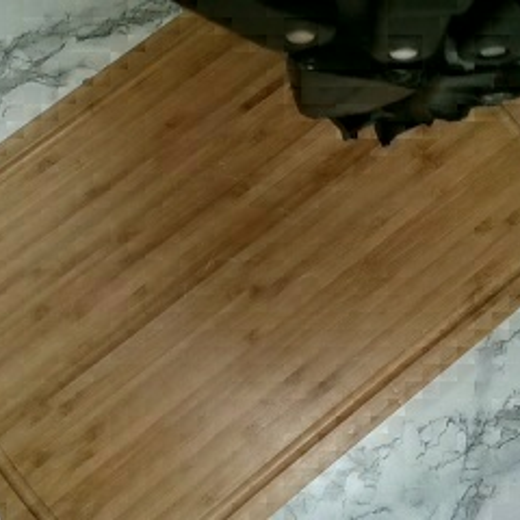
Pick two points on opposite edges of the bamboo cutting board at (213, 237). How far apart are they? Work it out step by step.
Physical span ≈ 29.6 cm
Opposite edges: (96, 76), (360, 438)
Apparent span = √((360 - 96)² + (438 - 76)²) = 448 px
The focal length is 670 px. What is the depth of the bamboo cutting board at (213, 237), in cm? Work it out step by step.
Depth = focal length · physical span / apparent span = 670 · 29.6 / 448 = 44.3 cm
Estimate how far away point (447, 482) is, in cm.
40.5
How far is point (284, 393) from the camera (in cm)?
40.9
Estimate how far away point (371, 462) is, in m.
0.407
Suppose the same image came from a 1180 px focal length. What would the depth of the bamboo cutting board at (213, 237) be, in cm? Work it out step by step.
Depth = focal length · physical span / apparent span = 1180 · 29.6 / 448 = 78.0 cm
